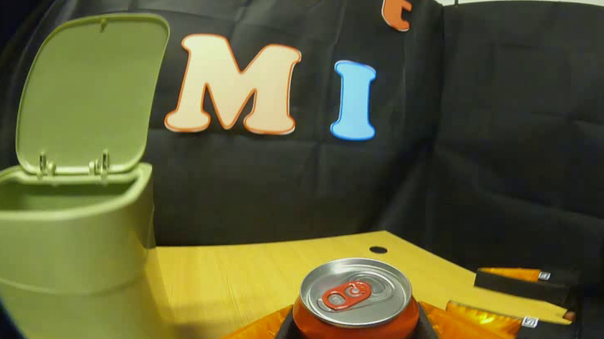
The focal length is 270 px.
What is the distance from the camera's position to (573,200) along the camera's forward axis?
0.476 meters

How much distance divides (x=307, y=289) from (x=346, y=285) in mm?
16

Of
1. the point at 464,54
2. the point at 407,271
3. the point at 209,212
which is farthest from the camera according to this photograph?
the point at 464,54

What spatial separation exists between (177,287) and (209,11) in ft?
2.482

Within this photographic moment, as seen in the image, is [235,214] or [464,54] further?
[464,54]

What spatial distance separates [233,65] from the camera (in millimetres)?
625

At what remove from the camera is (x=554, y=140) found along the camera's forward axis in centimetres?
53.7

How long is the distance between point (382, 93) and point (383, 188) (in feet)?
1.212

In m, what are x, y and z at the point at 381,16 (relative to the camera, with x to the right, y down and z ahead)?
(0.253, -0.652, 0.797)

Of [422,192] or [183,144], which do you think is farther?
[422,192]

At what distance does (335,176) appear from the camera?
78.4 centimetres

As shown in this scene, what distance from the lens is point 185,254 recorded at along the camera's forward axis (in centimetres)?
60.2

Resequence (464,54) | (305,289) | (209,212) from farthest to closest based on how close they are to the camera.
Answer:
1. (464,54)
2. (209,212)
3. (305,289)

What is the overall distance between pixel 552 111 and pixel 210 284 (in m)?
1.096

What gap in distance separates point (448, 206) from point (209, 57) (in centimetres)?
93.6

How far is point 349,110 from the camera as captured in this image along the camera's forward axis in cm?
78.1

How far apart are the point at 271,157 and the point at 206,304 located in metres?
0.442

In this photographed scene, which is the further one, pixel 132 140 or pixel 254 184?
pixel 254 184

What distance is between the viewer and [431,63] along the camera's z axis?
0.891 meters

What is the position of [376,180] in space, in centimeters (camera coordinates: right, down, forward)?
(24.4, 3.9, 84.6)

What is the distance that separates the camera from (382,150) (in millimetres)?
844

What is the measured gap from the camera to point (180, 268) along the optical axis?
20.70 inches

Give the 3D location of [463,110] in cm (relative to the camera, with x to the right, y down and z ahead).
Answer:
(56.9, -25.6, 80.3)
